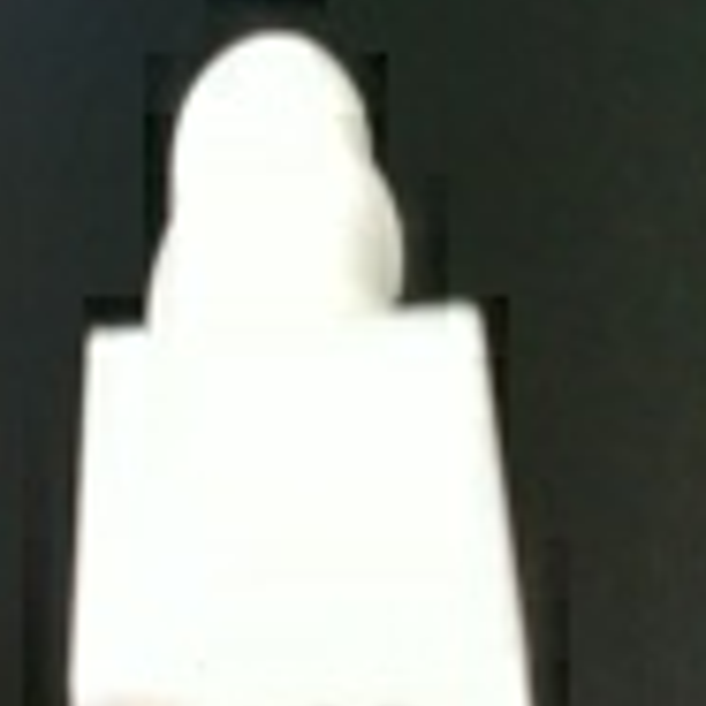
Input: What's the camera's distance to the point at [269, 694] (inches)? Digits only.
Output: 3.0
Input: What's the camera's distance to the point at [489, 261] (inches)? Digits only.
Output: 5.5
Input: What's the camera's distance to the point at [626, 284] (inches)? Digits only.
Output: 5.5
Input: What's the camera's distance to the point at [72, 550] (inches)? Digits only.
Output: 4.8
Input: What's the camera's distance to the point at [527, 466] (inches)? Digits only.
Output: 5.1
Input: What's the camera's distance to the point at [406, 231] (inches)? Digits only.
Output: 5.6
